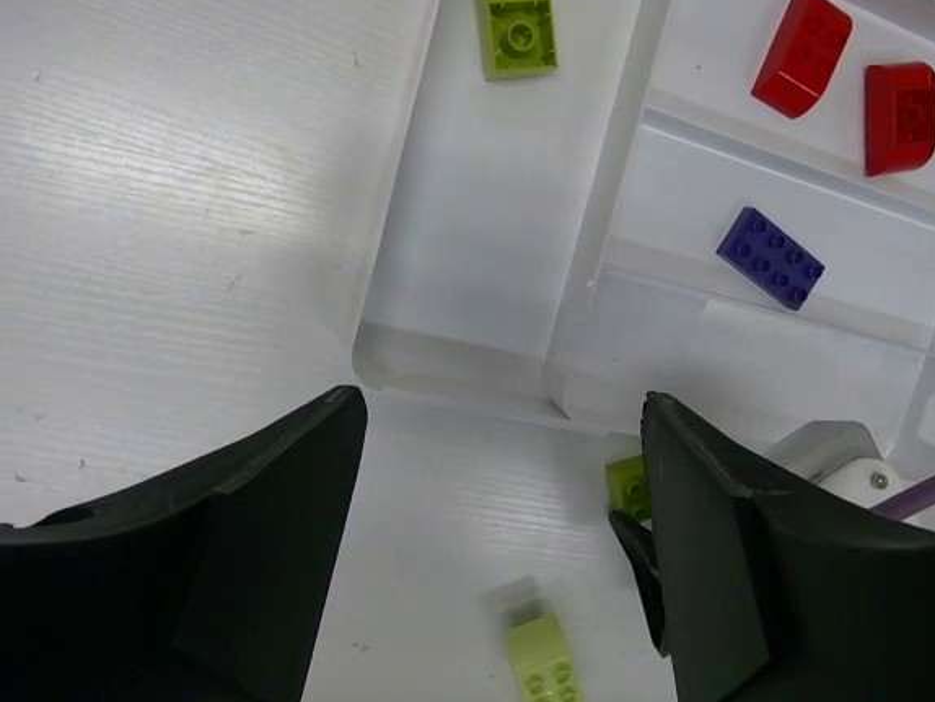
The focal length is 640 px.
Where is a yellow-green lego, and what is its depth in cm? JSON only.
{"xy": [515, 17], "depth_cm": 29.9}
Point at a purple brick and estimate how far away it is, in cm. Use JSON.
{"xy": [758, 248], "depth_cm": 36.0}
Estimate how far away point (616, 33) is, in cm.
32.8
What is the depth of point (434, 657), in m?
0.372
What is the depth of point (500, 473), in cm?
36.0
